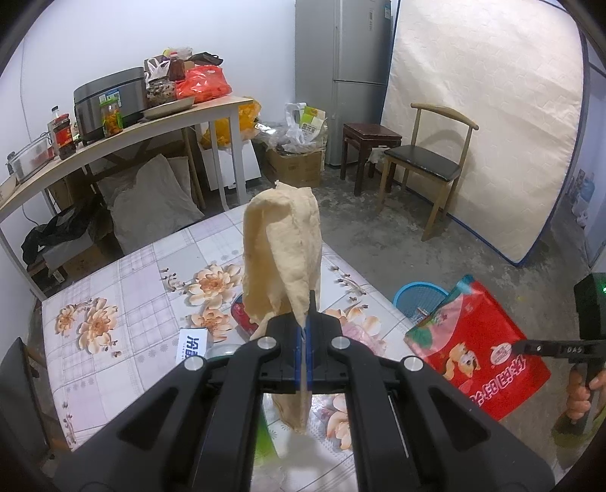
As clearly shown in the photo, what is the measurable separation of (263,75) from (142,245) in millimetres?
1671

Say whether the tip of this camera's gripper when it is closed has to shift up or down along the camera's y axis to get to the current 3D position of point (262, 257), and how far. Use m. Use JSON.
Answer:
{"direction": "up", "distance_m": 0.027}

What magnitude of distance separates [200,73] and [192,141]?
877 mm

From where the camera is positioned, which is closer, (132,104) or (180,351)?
(180,351)

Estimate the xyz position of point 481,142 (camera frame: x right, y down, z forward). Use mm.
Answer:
(1090, -616, 1036)

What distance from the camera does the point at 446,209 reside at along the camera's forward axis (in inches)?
52.95

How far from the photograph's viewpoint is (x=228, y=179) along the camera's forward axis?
151.2 centimetres

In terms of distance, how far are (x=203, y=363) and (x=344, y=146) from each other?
171.1 centimetres

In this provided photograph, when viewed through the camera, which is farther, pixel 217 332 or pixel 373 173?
pixel 373 173

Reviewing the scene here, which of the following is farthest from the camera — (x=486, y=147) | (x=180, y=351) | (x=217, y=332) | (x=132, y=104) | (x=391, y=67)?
(x=391, y=67)

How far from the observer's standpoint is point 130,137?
1.571 feet

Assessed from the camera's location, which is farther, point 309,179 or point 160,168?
point 309,179

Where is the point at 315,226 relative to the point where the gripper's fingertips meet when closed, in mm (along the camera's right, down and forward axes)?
(6, -44, -5)

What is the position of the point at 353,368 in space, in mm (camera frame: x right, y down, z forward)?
(16, 41, 67)

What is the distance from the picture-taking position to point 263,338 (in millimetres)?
80

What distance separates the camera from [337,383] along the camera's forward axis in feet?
0.218

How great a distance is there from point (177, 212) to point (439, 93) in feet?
6.059

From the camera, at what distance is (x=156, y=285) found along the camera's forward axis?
15.05 inches

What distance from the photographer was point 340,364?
73mm

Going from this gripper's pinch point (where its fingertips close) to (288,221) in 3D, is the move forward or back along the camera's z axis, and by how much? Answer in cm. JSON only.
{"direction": "back", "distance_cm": 2.1}

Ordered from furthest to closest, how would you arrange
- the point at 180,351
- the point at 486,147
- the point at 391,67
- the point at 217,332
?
the point at 391,67 → the point at 486,147 → the point at 217,332 → the point at 180,351

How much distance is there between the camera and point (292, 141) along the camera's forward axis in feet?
4.689

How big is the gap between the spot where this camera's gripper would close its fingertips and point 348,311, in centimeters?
24.5

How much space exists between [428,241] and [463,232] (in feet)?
1.141

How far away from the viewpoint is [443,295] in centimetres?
69.3

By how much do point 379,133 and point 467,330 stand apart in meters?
1.400

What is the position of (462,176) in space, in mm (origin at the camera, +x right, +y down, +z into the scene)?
(1026, -433, 1229)
